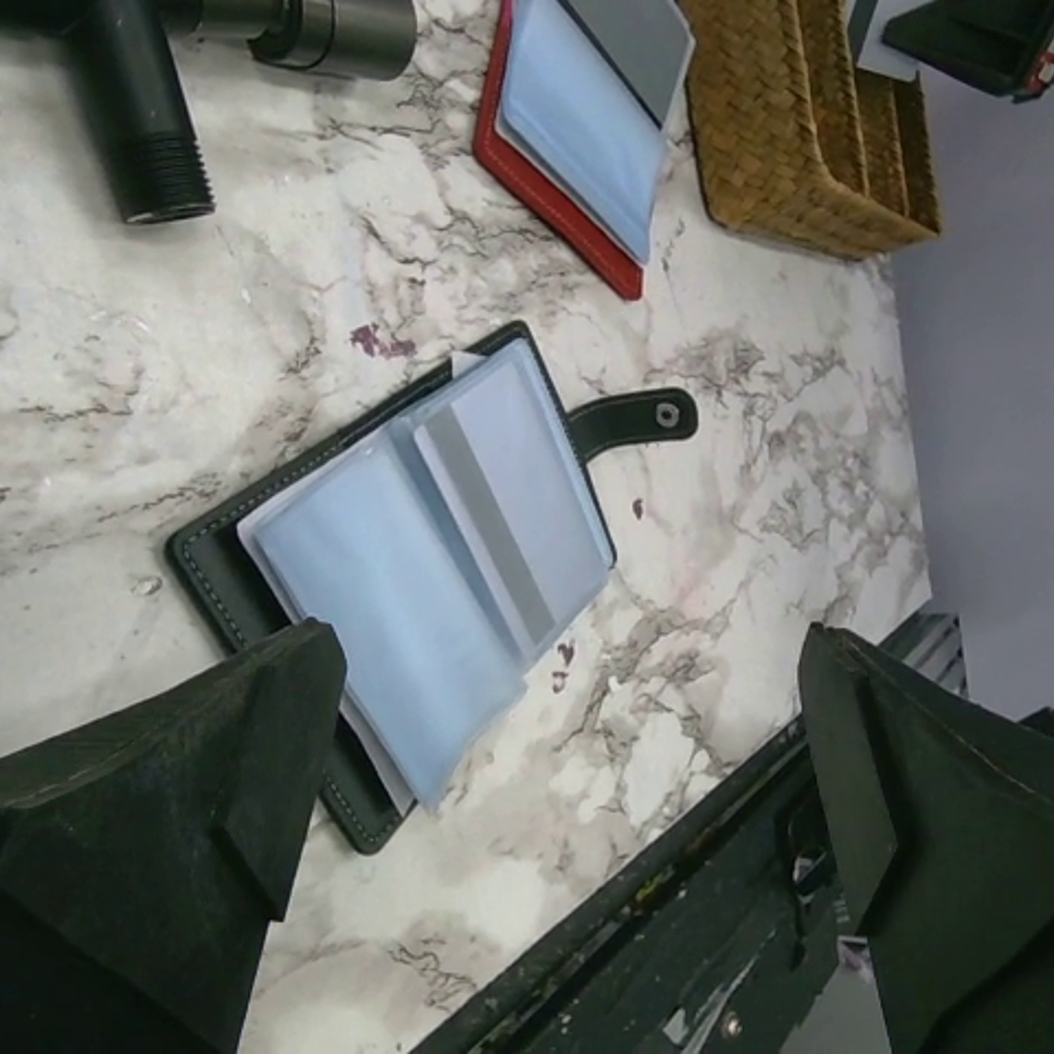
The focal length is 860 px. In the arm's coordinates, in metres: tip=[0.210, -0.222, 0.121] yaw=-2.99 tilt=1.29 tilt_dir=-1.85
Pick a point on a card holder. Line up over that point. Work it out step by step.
Card holder: pixel (211, 561)
Where the gripper would land: (215, 663)
Offset right in the picture ≈ -0.007 m
Offset up in the picture ≈ 0.023 m
Picture right, in the arm's axes = (cos(yaw), sin(yaw)) = (cos(-2.99), sin(-2.99)) = (-0.989, -0.151)
Picture up, in the arm's axes = (-sin(yaw), cos(yaw)) = (0.151, -0.989)
Move = offset right × picture right + offset up × picture up = -0.007 × (-0.989, -0.151) + 0.023 × (0.151, -0.989) = (0.010, -0.022) m
New position = tip + move = (0.210, -0.222) + (0.010, -0.022) = (0.220, -0.244) m
Length of the move = √(0.010² + (-0.022)²) = 0.024 m
Lined up already (within 0.02 m)? 0.024 ≥ 0.02, so no
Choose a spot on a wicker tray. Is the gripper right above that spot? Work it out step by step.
Wicker tray: pixel (811, 143)
Where the gripper would land: (215, 663)
Offset right in the picture ≈ 0.240 m
Offset up in the picture ≈ 0.253 m
Picture right, in the arm's axes = (cos(yaw), sin(yaw)) = (cos(-2.99), sin(-2.99)) = (-0.989, -0.151)
Picture up, in the arm's axes = (-sin(yaw), cos(yaw)) = (0.151, -0.989)
Move = offset right × picture right + offset up × picture up = 0.240 × (-0.989, -0.151) + 0.253 × (0.151, -0.989) = (-0.199, -0.286) m
New position = tip + move = (0.210, -0.222) + (-0.199, -0.286) = (0.011, -0.508) m
Length of the move = √((-0.199)² + (-0.286)²) = 0.348 m
Lined up (within 0.02 m)? 0.348 ≥ 0.02, so no
